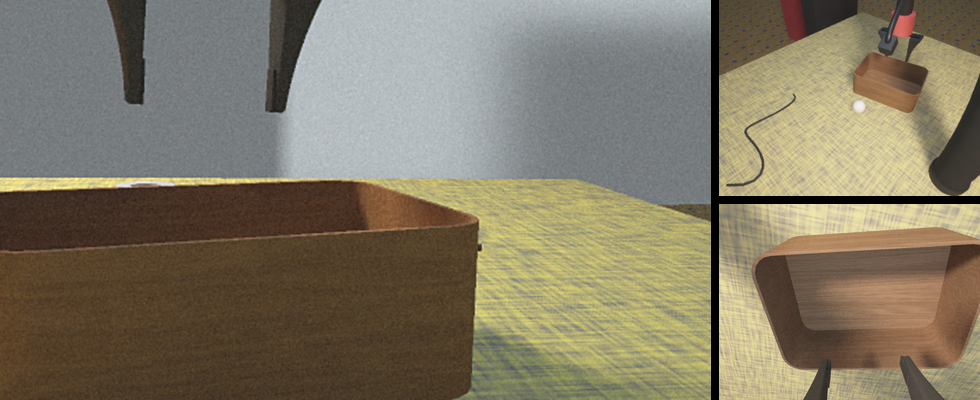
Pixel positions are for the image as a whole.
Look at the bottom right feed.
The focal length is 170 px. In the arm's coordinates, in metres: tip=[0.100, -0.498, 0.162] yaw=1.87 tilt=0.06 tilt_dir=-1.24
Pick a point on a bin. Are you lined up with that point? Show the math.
Bin: pixel (872, 297)
Spot straight below the gripper: (862, 293)
Offset right in the image ≈ 0.014 m
Offset up in the image ≈ -0.008 m
Image right, in the arm's axes = (cos(yaw), sin(yaw)) = (cos(1.87), sin(1.87)) = (-0.295, 0.956)
Image up, in the arm's axes = (-sin(yaw), cos(yaw)) = (-0.956, -0.295)
Move = offset right × image right + offset up × image up = 0.014 × (-0.295, 0.956) + (-0.008) × (-0.956, -0.295) = (0.004, 0.016) m
Target = tip + move = (0.100, -0.498) + (0.004, 0.016) = (0.104, -0.482) m
Length of the move = √(0.004² + 0.016²) = 0.016 m
Lined up (within 0.02 m)? 0.016 < 0.02, so yes
